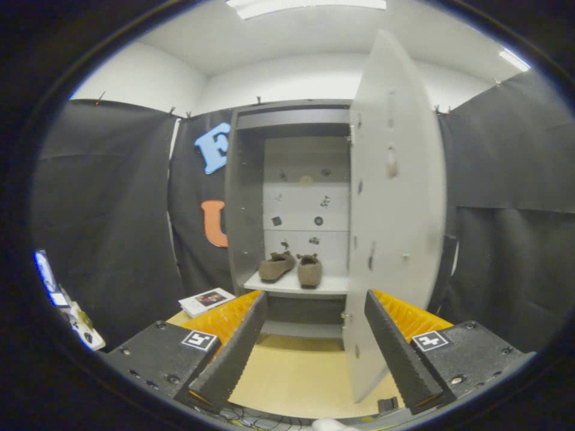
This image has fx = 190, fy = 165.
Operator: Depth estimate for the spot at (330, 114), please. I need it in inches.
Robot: roughly 19.2 in
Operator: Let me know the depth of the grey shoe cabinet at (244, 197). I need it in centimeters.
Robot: roughly 64.8 cm
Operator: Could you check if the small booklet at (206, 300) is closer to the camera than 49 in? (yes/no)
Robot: yes
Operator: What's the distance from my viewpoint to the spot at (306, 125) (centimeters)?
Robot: roughly 53.4 cm
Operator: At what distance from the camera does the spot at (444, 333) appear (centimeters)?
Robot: roughly 5.3 cm
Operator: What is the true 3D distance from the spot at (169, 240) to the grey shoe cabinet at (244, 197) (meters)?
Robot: roughly 0.873 m
